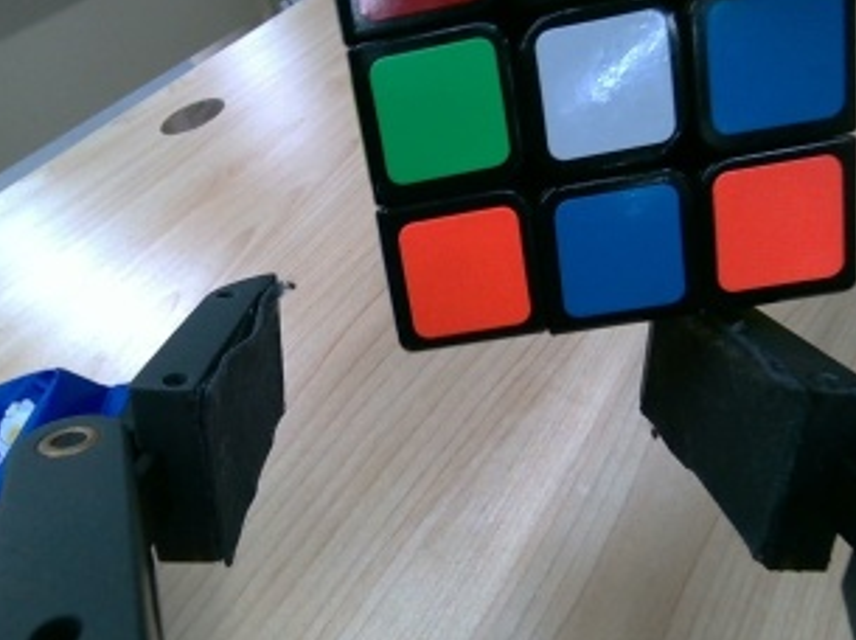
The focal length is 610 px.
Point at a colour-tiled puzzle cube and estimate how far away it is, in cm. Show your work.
Position in the image: (607, 116)
Edge pixels: (369, 159), (854, 159)
Size in pixels = 854 - 369 = 485 px
Physical size: about 6.3 cm
Distance from the camera = focal length * physical size / size in pixels = 610 * 6.3 / 485 = 7.9 cm
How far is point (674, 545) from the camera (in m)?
0.149
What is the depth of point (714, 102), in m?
0.077
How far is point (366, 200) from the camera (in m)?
0.298
